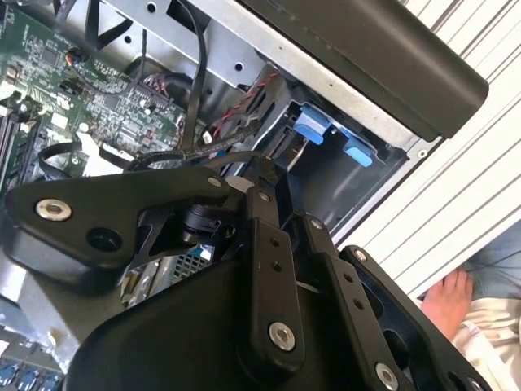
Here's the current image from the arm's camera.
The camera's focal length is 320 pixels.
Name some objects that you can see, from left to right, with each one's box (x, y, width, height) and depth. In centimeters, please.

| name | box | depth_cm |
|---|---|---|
| green circuit board | [0, 5, 185, 152] | 27.9 |
| black flat cable | [38, 142, 44, 38] | 18.8 |
| black flat cable | [85, 0, 48, 51] | 20.5 |
| black flat cable | [99, 147, 32, 24] | 20.7 |
| black flat cable | [177, 0, 31, 149] | 21.3 |
| blue plastic latch | [294, 105, 37, 40] | 16.7 |
| blue plastic latch | [344, 137, 29, 30] | 17.0 |

